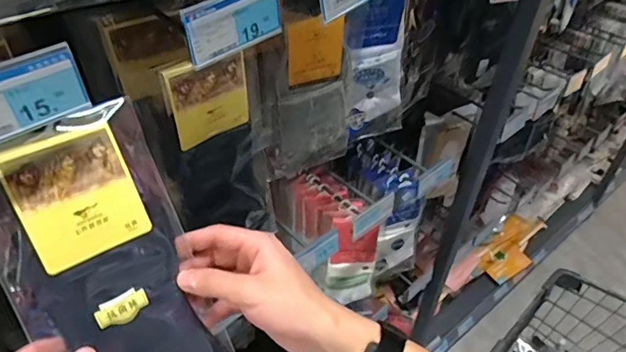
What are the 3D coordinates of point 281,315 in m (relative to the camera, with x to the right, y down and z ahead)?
(-0.023, 0.103, 0.362)

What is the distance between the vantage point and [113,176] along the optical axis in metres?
0.36

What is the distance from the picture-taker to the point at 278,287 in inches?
14.42

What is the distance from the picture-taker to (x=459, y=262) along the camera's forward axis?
1.57 meters

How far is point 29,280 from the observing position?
1.120 ft

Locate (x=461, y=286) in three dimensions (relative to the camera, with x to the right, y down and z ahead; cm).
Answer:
(48.2, 35.8, 155.7)

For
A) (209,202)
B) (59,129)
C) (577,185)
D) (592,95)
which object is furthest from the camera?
(577,185)

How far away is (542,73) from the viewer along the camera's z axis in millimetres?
1017

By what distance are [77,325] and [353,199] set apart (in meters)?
0.48

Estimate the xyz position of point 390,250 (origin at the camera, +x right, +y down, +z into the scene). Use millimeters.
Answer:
(144, 138, 893)

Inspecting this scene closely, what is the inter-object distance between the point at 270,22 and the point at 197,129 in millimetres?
132

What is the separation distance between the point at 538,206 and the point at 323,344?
1.69 m

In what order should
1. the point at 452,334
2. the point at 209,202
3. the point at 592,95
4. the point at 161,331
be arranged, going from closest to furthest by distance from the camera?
the point at 161,331 → the point at 209,202 → the point at 592,95 → the point at 452,334

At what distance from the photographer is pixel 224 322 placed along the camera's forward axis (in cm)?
40.9

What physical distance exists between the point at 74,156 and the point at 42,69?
7.9cm

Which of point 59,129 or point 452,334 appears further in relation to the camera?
point 452,334

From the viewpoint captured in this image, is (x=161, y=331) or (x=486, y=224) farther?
(x=486, y=224)

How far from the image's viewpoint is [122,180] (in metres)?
0.36

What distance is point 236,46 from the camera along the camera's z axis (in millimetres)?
360

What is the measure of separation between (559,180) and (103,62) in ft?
6.00

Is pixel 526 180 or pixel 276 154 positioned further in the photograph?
pixel 526 180

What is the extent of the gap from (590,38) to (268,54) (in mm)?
956

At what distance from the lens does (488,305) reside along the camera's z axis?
1.61 metres
